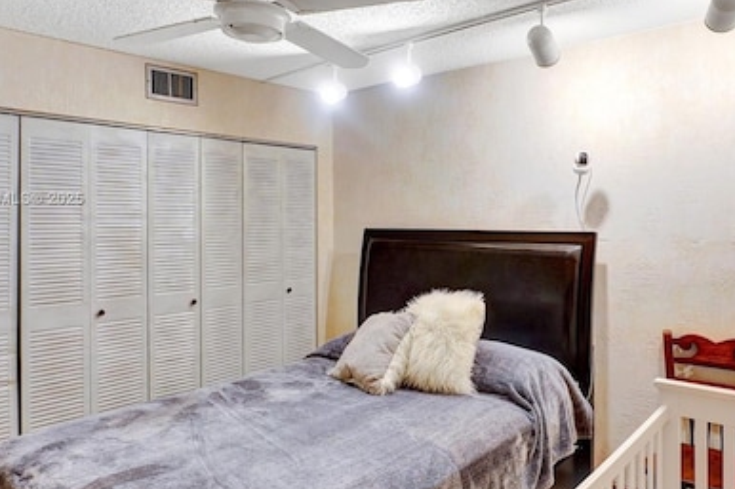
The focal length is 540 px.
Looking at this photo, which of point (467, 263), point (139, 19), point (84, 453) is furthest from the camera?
point (467, 263)

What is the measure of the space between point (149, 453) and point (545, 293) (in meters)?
1.92

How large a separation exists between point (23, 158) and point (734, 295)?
11.7ft

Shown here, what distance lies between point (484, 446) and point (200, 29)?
1.84 meters

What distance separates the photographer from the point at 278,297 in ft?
13.4

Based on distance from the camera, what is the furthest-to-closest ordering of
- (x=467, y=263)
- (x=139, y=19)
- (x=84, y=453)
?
(x=467, y=263) → (x=139, y=19) → (x=84, y=453)

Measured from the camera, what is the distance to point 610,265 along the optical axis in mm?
2764

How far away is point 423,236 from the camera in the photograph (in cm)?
361

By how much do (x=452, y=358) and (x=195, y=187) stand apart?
2.03 meters

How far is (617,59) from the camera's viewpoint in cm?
266

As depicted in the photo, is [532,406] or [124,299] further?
[124,299]

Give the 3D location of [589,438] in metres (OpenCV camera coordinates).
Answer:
(1.13, 0.97, 2.69)

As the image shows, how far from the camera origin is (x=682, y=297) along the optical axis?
2.51 metres

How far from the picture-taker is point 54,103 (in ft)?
10.2

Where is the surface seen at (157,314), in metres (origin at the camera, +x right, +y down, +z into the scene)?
(-1.22, 0.41, 3.54)

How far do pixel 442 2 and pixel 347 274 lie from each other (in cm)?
242

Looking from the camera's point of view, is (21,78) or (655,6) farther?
(21,78)

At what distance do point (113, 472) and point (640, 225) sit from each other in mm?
2452

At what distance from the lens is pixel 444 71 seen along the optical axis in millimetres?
3499

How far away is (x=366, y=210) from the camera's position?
4101mm

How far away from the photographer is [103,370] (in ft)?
11.0

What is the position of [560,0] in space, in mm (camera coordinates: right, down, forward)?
(849, -1070, 2215)

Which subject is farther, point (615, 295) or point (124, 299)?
point (124, 299)
